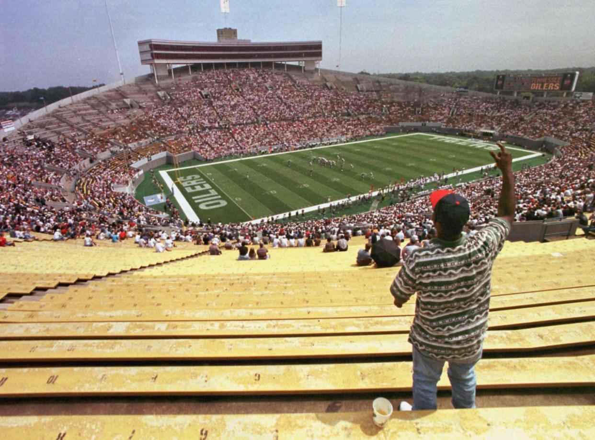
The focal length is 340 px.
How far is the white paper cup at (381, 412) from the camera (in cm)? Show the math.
Opposite edges: (381, 397), (381, 427)
Real size: about 18.6 cm
Size in the image = 427 - 397 = 30 px
Distance = focal length * real size / size in the image = 340 * 18.6 / 30 = 210.8 cm
